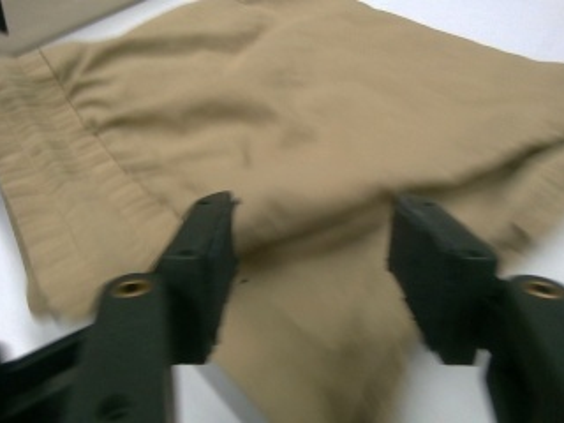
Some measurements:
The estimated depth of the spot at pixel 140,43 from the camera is 28.0 centimetres.
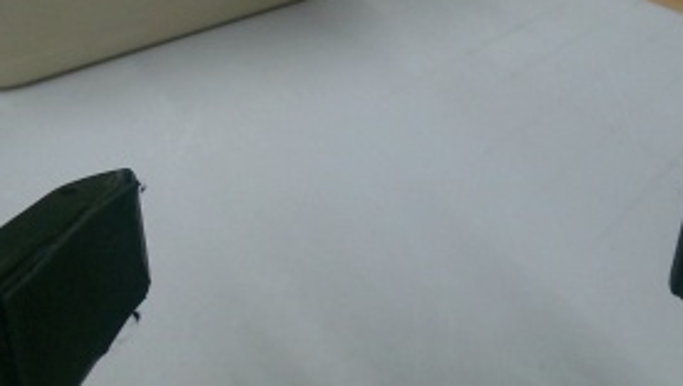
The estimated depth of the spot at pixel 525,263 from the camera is 19.7 centimetres.
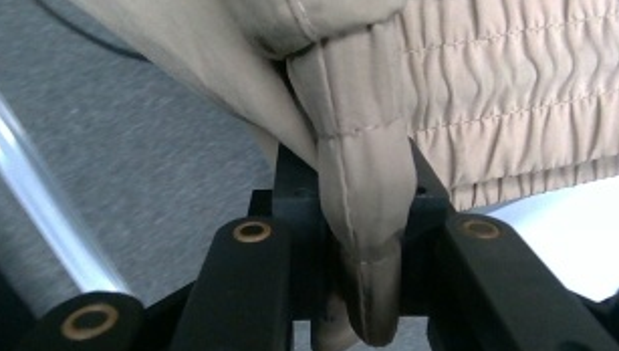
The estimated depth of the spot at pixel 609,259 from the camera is 22.9 centimetres.
